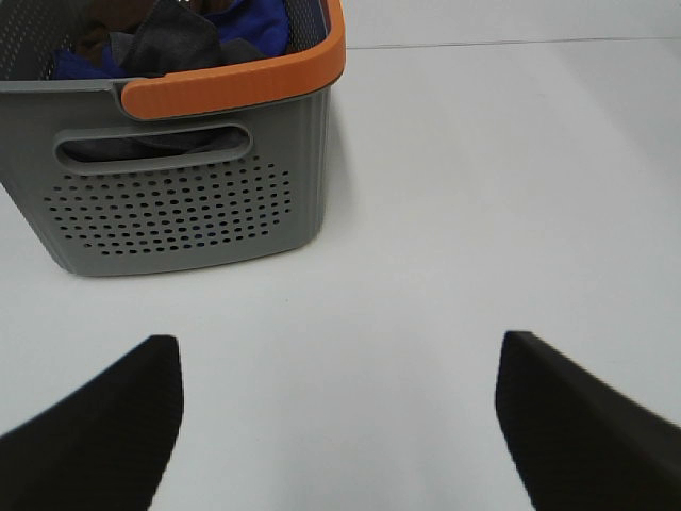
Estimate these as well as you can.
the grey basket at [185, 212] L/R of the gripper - Left
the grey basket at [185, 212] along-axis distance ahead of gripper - 26.7 centimetres
